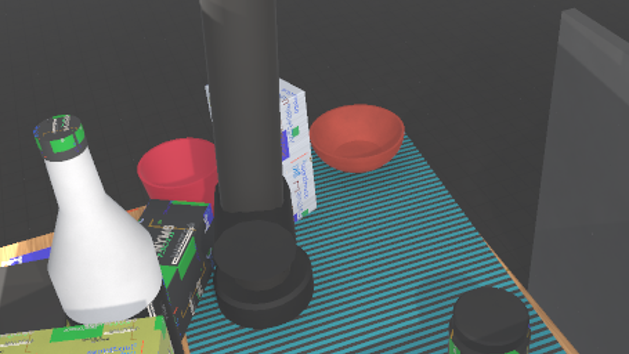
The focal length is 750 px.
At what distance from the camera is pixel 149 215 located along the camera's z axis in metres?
0.781

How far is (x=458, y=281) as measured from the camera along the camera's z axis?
0.769m

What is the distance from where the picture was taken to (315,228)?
0.850 metres

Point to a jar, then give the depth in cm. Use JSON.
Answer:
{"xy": [487, 340], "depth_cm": 58.9}

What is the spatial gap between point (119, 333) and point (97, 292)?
3.08 inches

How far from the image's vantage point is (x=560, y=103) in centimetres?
105.2

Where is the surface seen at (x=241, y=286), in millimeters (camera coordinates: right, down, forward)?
(-70, 106, 743)

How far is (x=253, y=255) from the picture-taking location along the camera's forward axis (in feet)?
2.264

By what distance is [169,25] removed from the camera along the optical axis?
267.7 cm

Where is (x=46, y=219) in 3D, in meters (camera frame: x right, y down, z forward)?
(-0.654, 0.101, 1.896)

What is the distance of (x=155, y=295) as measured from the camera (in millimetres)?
587

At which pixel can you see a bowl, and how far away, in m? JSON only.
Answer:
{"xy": [357, 137], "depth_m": 0.968}

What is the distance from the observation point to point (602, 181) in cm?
101.2

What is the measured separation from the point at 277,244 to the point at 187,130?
1.512m
